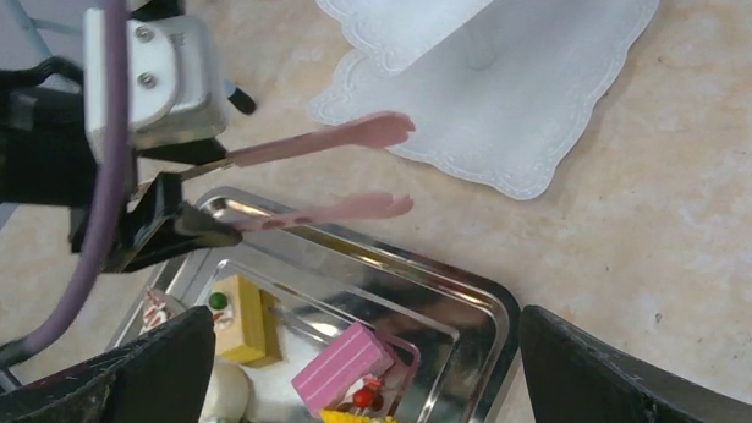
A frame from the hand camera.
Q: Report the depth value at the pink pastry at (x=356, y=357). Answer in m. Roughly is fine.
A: 0.37 m
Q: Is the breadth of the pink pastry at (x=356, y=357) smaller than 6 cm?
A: Yes
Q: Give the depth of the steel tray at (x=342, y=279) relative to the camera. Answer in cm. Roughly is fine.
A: 43 cm
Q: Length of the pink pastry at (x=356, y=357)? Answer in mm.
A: 68 mm
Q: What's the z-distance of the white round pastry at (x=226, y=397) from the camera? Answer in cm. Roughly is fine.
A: 40 cm
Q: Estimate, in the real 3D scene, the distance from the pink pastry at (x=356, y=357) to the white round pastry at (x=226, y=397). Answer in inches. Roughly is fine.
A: 4 in
